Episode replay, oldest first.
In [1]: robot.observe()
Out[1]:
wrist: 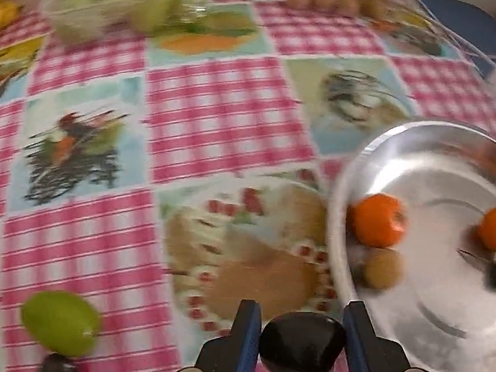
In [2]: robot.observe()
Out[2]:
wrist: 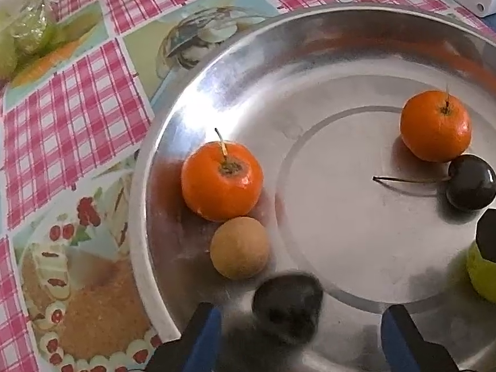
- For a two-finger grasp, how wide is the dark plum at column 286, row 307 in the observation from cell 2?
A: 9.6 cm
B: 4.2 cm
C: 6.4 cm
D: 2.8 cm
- D: 2.8 cm
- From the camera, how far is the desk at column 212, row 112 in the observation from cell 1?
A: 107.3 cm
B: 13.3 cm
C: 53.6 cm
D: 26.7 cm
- D: 26.7 cm
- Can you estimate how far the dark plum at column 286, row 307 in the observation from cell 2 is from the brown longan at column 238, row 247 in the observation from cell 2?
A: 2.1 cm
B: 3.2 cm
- B: 3.2 cm
